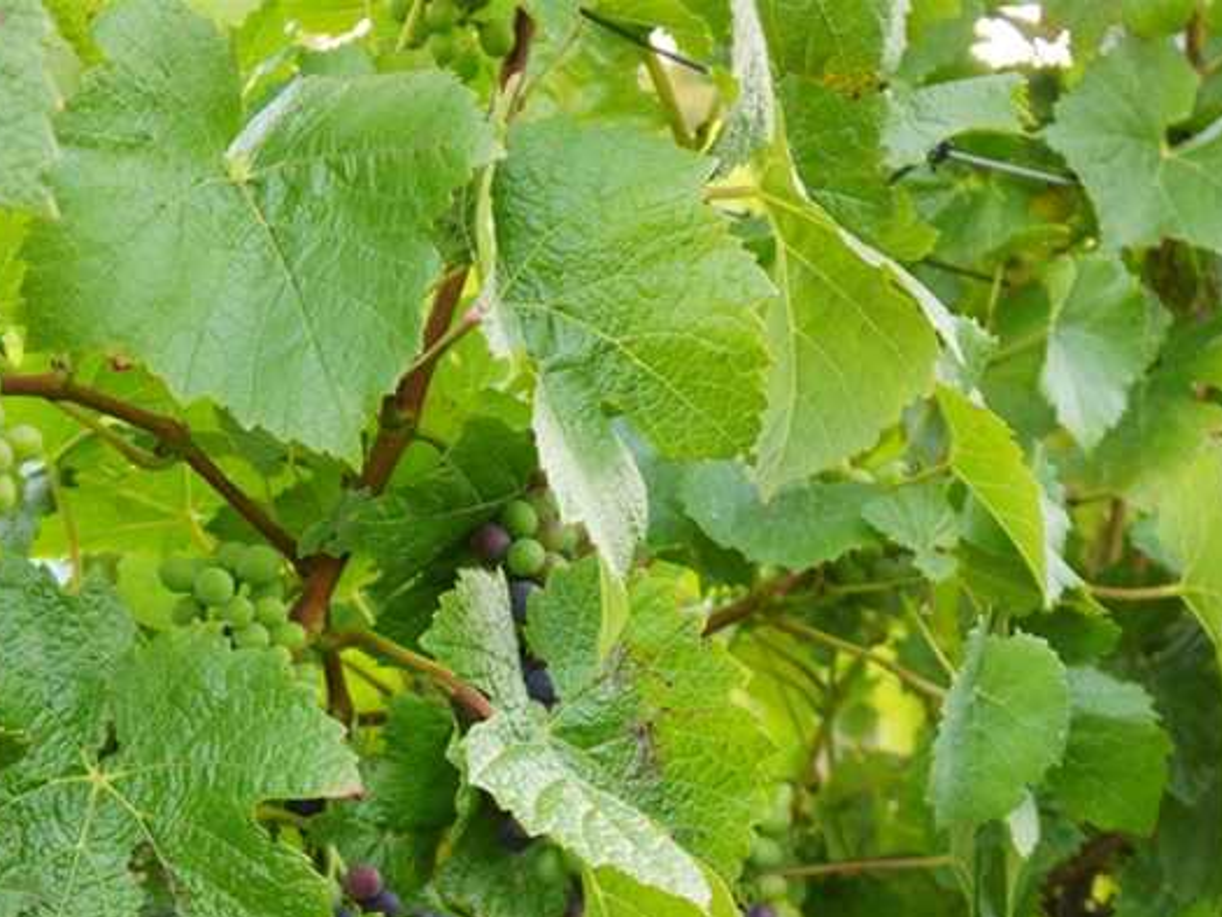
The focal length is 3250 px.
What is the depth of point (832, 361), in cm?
93.0
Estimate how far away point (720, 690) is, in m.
0.890
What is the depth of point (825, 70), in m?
0.977
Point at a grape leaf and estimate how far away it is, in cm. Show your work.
Position in the image: (624, 301)
Edge pixels: (569, 124), (629, 562)
Span in the image = sqrt((629 - 569)^2 + (562 - 124)^2) = 442 px
True span: about 11.6 cm
Depth = focal length * true span / span in the image = 3250 * 11.6 / 442 = 85.3 cm
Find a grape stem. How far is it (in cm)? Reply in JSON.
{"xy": [110, 408], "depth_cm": 88.7}
